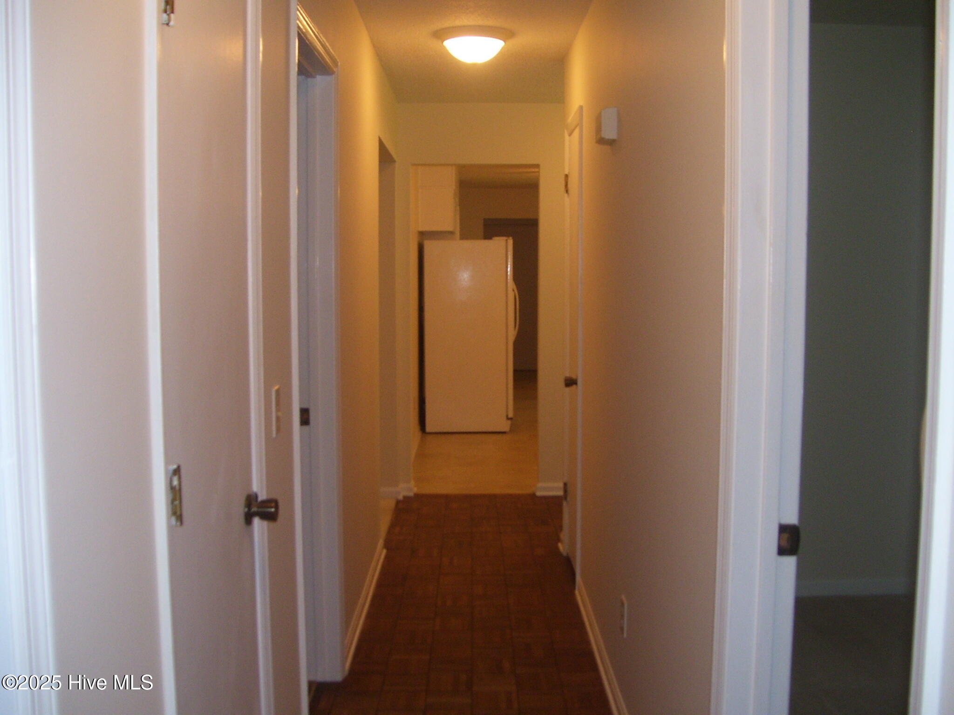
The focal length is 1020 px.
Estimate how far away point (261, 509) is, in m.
2.037
